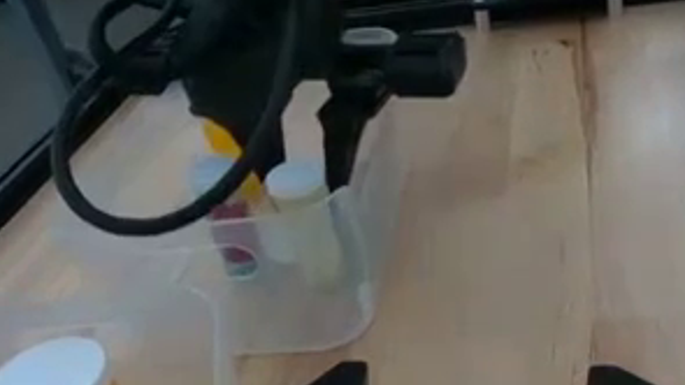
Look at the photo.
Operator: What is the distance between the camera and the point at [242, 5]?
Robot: 0.331m.
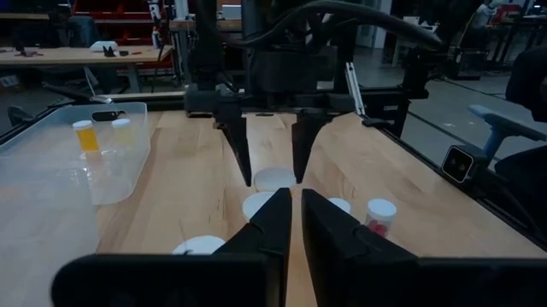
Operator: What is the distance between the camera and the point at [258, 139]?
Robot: 0.537m.
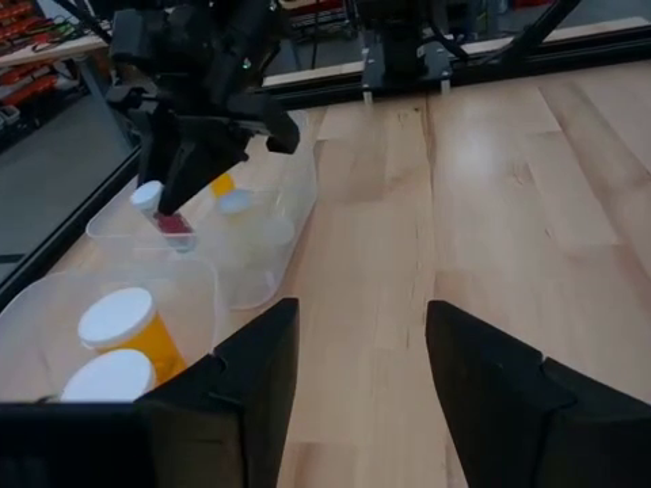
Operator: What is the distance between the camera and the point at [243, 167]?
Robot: 0.549m.
